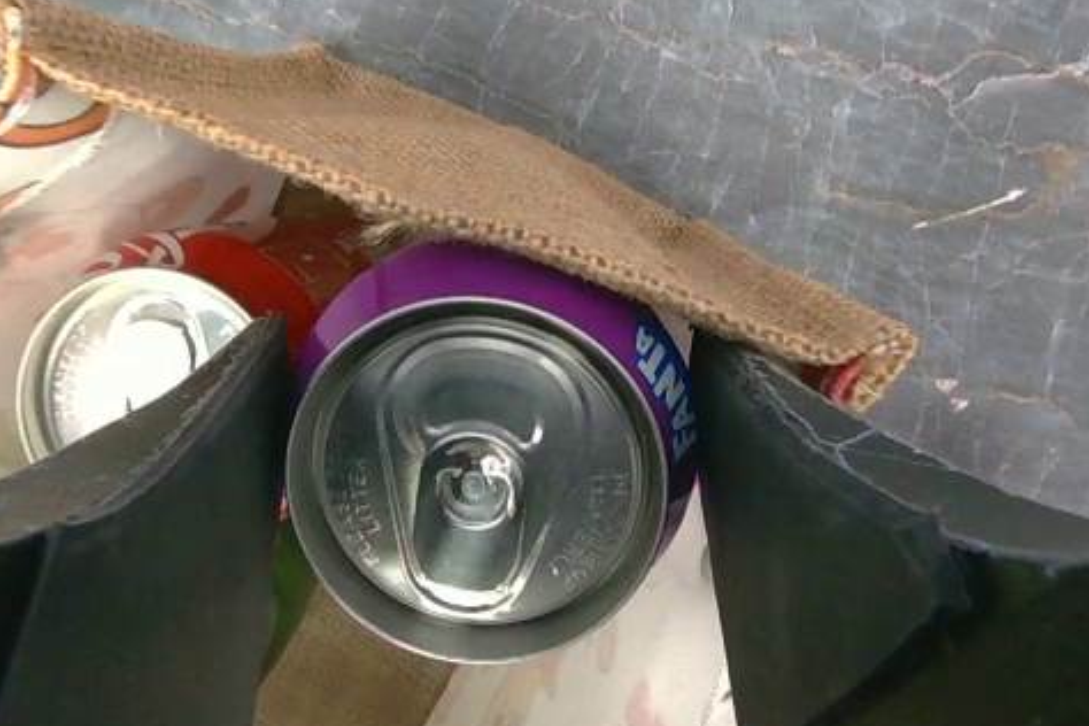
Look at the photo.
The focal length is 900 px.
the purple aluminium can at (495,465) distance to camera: 12.5 centimetres.
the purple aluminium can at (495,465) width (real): 5.6 centimetres.
